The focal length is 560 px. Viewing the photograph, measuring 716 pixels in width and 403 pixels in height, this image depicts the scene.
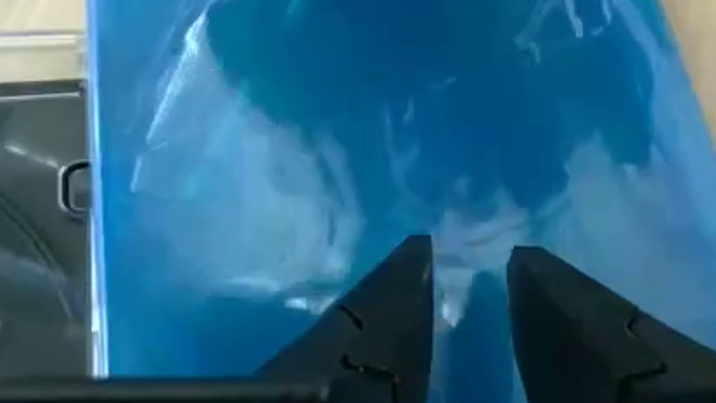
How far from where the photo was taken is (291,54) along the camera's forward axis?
0.127 m

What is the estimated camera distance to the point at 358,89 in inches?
5.00

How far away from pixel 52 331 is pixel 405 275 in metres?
0.082

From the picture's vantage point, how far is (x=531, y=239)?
0.123m

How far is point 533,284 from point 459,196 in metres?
0.043

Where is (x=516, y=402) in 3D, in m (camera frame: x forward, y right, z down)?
(0.115, 0.033, 0.041)

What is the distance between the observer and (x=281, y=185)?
0.395ft

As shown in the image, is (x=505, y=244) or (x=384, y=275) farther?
(x=505, y=244)

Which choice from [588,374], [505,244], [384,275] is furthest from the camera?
[505,244]

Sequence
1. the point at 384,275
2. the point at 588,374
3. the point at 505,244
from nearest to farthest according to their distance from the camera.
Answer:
the point at 588,374
the point at 384,275
the point at 505,244

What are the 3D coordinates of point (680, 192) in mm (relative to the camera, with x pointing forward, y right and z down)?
(130, 80, -2)

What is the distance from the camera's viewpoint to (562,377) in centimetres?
7.2

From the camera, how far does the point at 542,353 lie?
7.9 cm

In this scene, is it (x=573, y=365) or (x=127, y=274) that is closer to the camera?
(x=573, y=365)

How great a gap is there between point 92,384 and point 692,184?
5.44 inches

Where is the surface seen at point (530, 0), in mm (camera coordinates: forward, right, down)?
(136, 44, -51)

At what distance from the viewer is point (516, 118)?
0.129m

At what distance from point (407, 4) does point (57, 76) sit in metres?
0.087

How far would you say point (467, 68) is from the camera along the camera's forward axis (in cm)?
13.0

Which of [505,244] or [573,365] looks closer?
[573,365]

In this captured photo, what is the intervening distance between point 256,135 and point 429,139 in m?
0.038

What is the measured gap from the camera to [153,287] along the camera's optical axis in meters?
0.114

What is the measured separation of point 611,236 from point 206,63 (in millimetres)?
100
